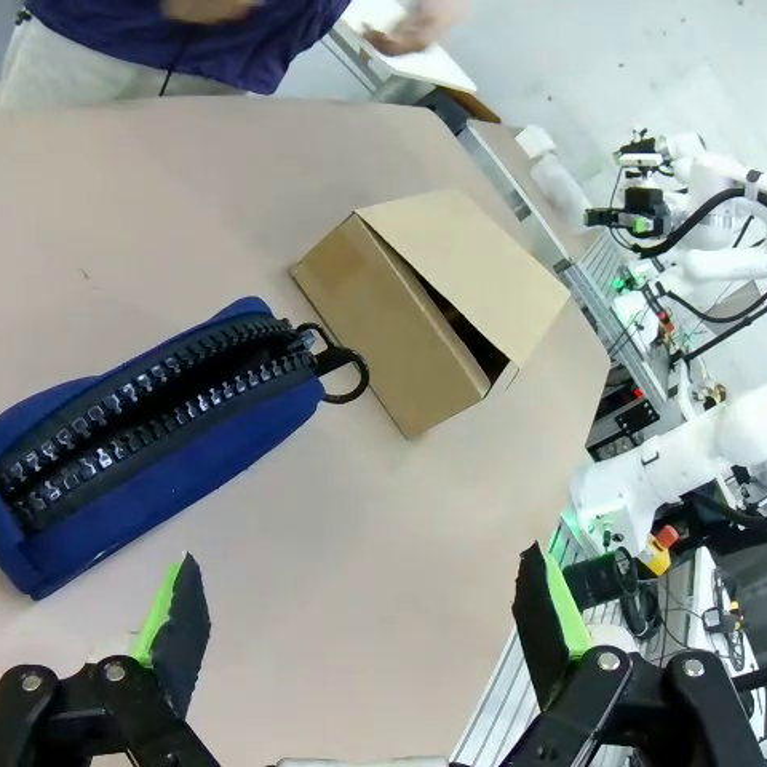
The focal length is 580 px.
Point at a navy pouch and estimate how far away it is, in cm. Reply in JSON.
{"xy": [96, 459], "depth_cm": 22.7}
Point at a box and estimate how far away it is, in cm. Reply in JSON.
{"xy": [421, 283], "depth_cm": 45.4}
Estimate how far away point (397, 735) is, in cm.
35.1
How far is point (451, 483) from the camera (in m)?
0.515
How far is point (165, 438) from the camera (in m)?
0.249
